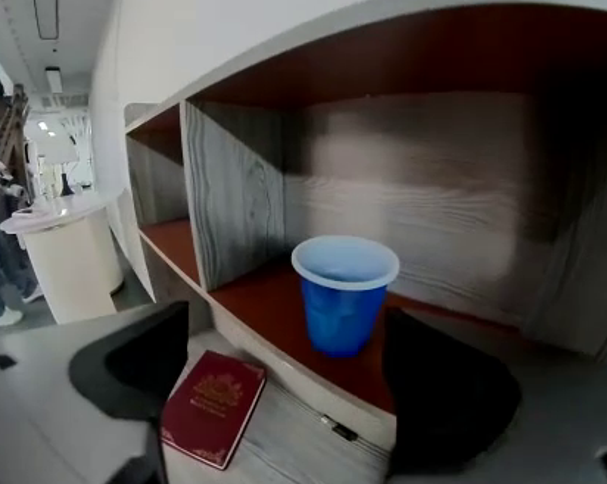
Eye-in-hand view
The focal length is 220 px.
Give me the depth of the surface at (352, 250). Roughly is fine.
around 7 inches
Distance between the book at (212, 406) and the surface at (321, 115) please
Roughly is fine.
around 21 inches
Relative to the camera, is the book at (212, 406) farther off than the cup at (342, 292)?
yes
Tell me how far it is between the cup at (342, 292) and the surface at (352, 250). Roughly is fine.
around 2 inches
